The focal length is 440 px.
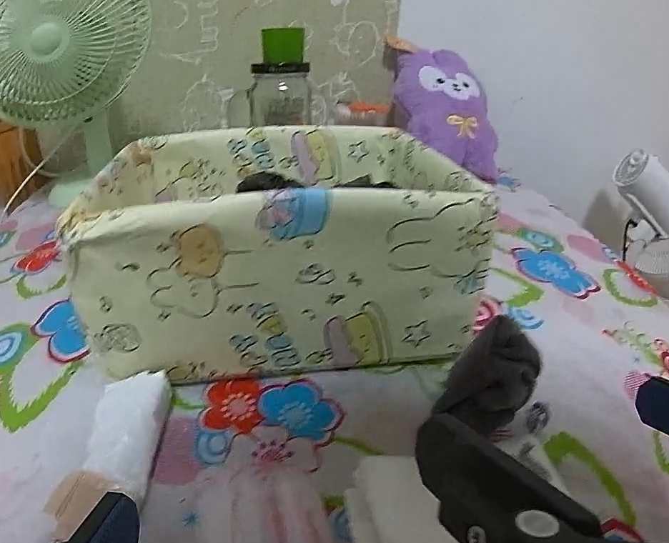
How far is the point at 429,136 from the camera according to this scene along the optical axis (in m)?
0.567

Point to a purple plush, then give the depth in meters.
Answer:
(447, 101), 0.566 meters

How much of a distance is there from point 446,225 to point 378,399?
0.092 metres

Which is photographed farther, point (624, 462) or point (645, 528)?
point (624, 462)

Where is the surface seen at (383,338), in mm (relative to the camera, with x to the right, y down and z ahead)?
(25, 33, 219)

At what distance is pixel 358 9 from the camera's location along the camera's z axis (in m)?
0.592

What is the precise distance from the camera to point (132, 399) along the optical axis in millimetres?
183

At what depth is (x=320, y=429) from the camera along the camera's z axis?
19.6 centimetres

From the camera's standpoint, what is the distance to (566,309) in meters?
0.303

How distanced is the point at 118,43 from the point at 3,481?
0.416 meters

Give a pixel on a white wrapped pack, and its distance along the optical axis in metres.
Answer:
(129,436), 0.167 metres

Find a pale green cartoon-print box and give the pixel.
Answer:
(281, 274)

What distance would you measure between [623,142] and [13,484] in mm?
1051

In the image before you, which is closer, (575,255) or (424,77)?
(575,255)

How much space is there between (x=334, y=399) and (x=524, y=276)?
0.694 ft

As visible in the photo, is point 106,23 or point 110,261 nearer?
point 110,261

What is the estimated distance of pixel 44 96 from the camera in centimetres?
37.0

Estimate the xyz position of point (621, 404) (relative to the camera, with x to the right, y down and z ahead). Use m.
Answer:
(0.175, 0.069, 0.217)

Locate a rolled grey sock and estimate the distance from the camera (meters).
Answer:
(497, 374), 0.168 meters

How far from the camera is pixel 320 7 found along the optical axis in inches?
22.95

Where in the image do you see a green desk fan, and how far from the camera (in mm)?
(58, 52), 346 mm

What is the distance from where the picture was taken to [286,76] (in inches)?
19.53
